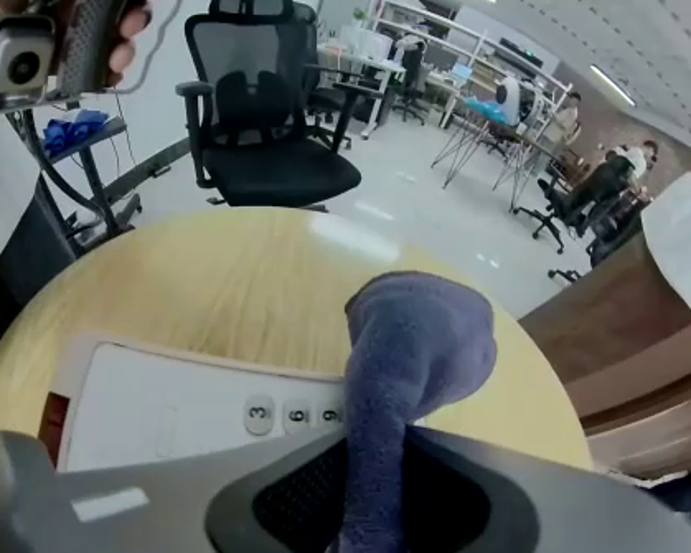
Between the spot at pixel column 319, row 296 and the spot at pixel column 299, row 162, the lens is nearest to the spot at pixel column 319, row 296.
Measured in 3D, the distance from the spot at pixel column 291, row 233 to the spot at pixel column 319, row 296 is 8 cm.
The spot at pixel column 165, row 281 sits 19 cm from the camera.
The z-distance from the camera to the spot at pixel column 259, row 124 is 96 cm.
